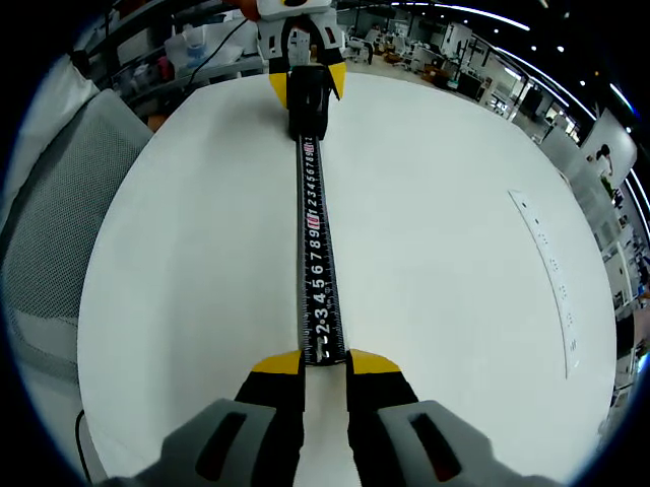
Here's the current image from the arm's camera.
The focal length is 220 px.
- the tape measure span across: 1 inch
